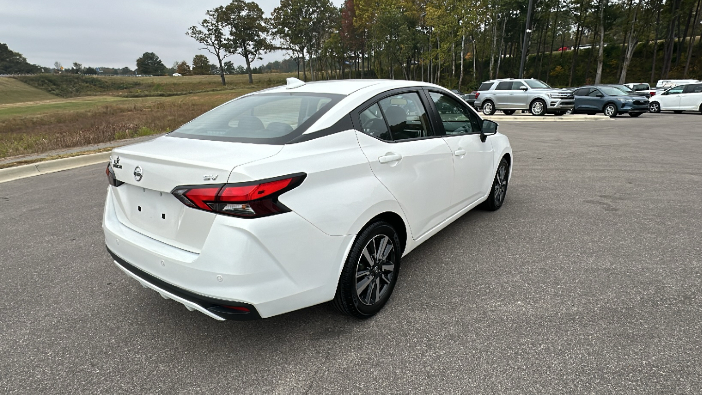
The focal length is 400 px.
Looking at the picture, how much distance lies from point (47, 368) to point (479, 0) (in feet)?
143

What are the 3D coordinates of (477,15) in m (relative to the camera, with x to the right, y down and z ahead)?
(12.19, -17.50, 38.59)

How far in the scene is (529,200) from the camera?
5.51m

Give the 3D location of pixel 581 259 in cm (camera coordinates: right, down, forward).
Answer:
(214, 57, 365)

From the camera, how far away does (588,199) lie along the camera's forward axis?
5.50 metres

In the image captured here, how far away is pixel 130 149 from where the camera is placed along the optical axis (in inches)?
102

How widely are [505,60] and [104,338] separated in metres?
57.5

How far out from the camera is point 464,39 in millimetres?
43610

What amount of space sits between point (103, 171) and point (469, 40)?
4483cm

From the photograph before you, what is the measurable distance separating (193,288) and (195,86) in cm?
7961

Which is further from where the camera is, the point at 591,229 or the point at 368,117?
the point at 591,229

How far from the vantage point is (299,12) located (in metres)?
66.8

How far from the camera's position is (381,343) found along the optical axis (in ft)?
8.24

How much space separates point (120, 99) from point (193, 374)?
57.1 m

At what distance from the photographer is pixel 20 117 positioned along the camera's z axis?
27.4 m

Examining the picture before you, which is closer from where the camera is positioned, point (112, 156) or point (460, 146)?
point (112, 156)

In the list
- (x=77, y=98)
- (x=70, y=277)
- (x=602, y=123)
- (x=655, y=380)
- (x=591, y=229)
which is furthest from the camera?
(x=77, y=98)

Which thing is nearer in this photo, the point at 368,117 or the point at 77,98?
the point at 368,117

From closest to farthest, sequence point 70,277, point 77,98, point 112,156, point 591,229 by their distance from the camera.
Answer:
1. point 112,156
2. point 70,277
3. point 591,229
4. point 77,98

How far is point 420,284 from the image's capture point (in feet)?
10.7

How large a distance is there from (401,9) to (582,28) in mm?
20532

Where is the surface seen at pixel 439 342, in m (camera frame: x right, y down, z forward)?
(0.57, 0.93, 2.50)

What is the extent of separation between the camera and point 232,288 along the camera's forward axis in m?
2.04
